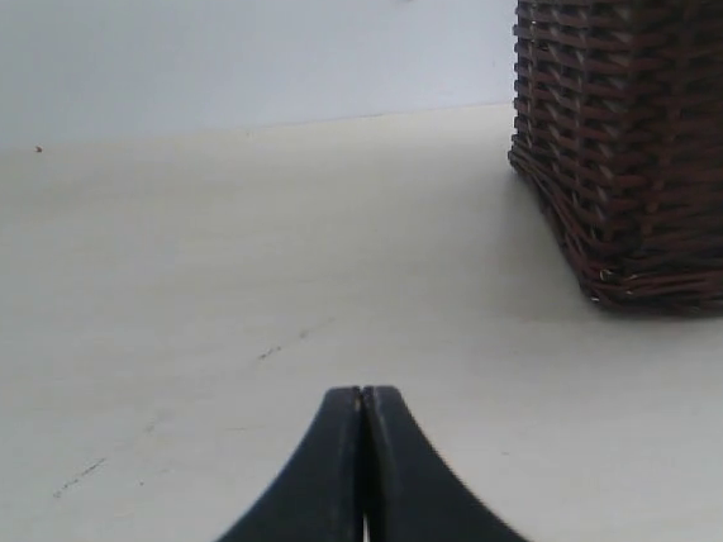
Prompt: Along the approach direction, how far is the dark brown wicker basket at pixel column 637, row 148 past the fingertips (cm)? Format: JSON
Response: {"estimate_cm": 25.1}

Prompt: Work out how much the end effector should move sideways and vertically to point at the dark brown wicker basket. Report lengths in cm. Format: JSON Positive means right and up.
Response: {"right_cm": 15.6, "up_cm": 1.1}

